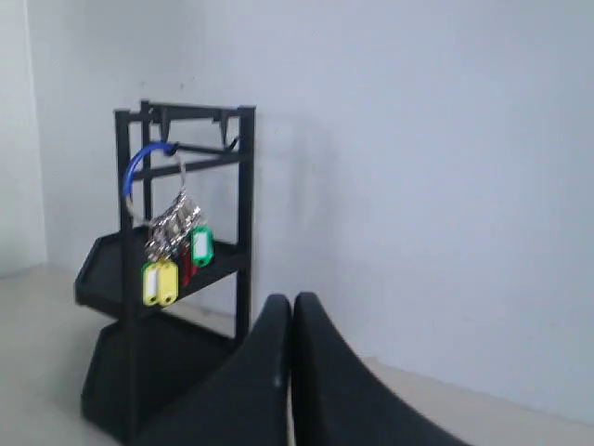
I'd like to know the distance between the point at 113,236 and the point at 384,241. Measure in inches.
16.8
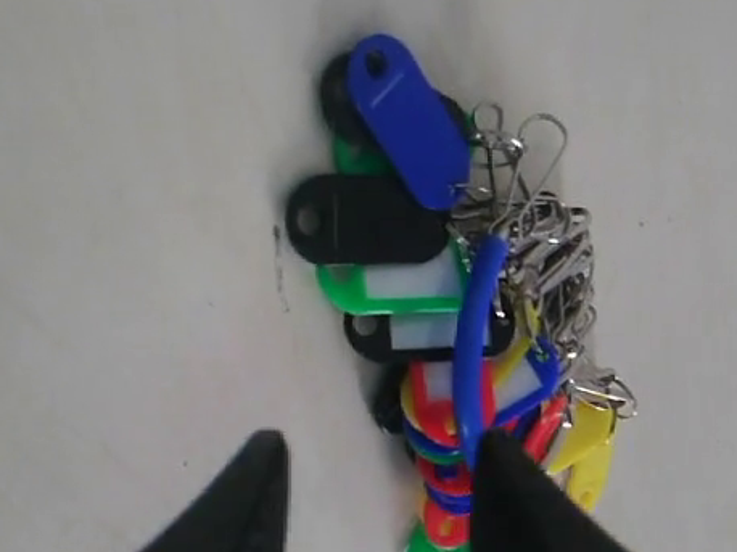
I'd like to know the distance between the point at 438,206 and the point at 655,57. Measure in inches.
5.0
